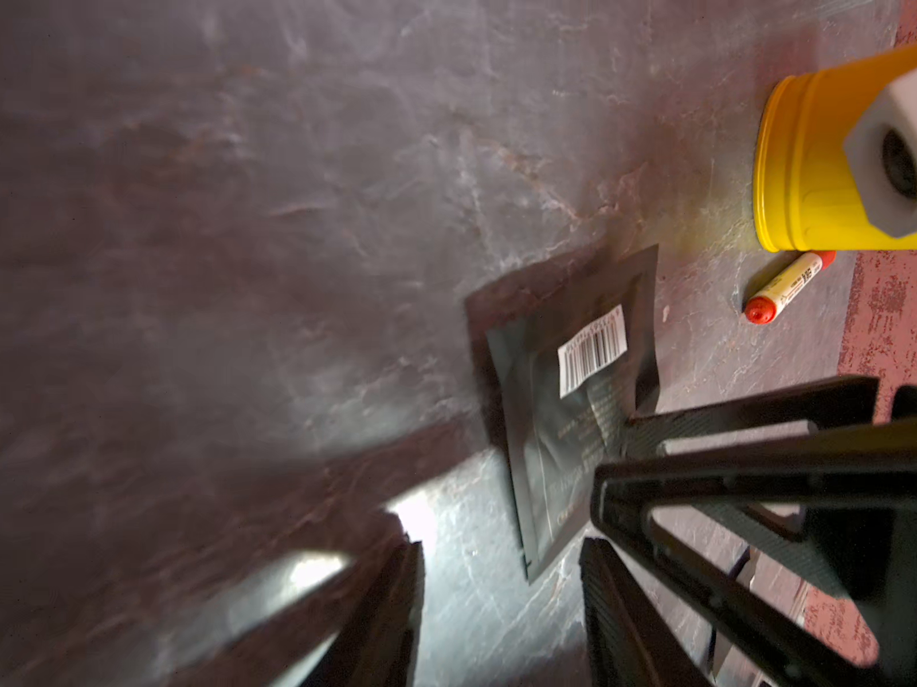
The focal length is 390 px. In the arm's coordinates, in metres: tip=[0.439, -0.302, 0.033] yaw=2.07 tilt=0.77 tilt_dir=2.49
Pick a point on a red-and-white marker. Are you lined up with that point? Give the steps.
Red-and-white marker: pixel (777, 294)
Where the gripper would land if it went straight down: (461, 524)
Offset right in the image ≈ 0.217 m
Offset up in the image ≈ 0.050 m
Image right, in the arm's axes = (cos(yaw), sin(yaw)) = (cos(2.07), sin(2.07)) = (-0.479, 0.878)
Image up, in the arm's axes = (-sin(yaw), cos(yaw)) = (-0.878, -0.479)
Move = offset right * image right + offset up * image up = 0.217 * (-0.479, 0.878) + 0.050 * (-0.878, -0.479) = (-0.148, 0.167) m
New position = tip + move = (0.439, -0.302) + (-0.148, 0.167) = (0.291, -0.135) m
Distance to move = sqrt((-0.148)^2 + 0.167^2) = 0.223 m
Lined up (within 0.02 m)? 0.223 >= 0.02, so no
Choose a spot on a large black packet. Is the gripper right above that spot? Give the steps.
Large black packet: pixel (574, 356)
Where the gripper would land if it went straight down: (461, 524)
Offset right in the image ≈ 0.043 m
Offset up in the image ≈ 0.039 m
Image right, in the arm's axes = (cos(yaw), sin(yaw)) = (cos(2.07), sin(2.07)) = (-0.479, 0.878)
Image up, in the arm's axes = (-sin(yaw), cos(yaw)) = (-0.878, -0.479)
Move = offset right * image right + offset up * image up = 0.043 * (-0.479, 0.878) + 0.039 * (-0.878, -0.479) = (-0.055, 0.019) m
New position = tip + move = (0.439, -0.302) + (-0.055, 0.019) = (0.384, -0.283) m
Distance to move = sqrt((-0.055)^2 + 0.019^2) = 0.058 m
Lined up (within 0.02 m)? 0.058 >= 0.02, so no
